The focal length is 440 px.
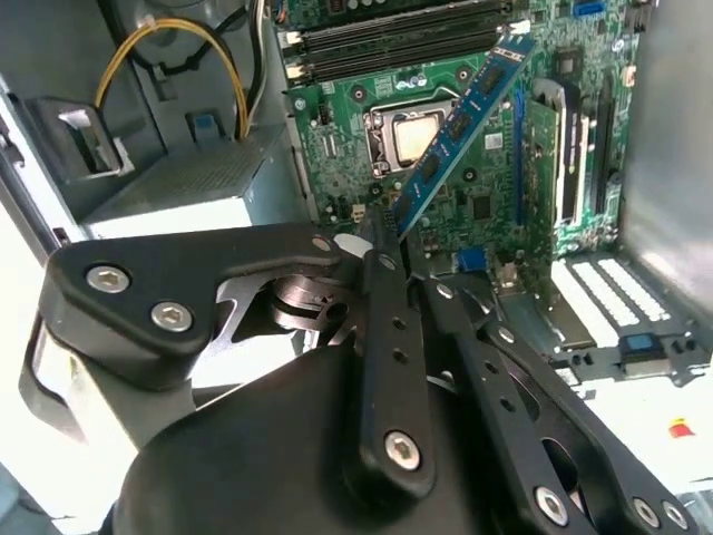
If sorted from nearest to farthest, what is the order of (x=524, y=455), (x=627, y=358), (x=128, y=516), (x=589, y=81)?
(x=128, y=516)
(x=524, y=455)
(x=627, y=358)
(x=589, y=81)

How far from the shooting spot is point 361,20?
11.26 inches

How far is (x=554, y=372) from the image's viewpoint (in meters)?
0.112

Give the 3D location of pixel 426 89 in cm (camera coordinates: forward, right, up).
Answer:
(31.4, 5.1, 12.4)

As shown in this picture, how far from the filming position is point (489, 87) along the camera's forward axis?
0.472 feet

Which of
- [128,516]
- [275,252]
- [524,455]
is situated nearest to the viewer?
[128,516]

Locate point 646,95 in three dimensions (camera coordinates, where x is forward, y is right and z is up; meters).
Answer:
(0.302, 0.202, 0.117)

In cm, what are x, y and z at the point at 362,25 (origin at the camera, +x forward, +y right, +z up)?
(28.7, 0.5, 15.7)

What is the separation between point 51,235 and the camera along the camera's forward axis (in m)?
0.205

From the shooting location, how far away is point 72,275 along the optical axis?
0.071 metres

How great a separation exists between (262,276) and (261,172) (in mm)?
159

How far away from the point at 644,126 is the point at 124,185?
353 mm

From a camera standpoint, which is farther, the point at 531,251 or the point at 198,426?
the point at 531,251

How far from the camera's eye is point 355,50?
29.8cm

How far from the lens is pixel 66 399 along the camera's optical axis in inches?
3.09

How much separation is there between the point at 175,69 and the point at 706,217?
0.366m

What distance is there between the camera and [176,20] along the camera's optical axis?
0.847 ft

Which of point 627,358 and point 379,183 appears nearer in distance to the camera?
point 627,358

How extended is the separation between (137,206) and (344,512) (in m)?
0.205

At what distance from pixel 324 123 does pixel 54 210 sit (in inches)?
7.35

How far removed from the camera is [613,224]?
0.367m

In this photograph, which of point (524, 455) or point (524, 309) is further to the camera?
point (524, 309)

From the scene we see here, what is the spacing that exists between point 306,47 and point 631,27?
0.215 meters
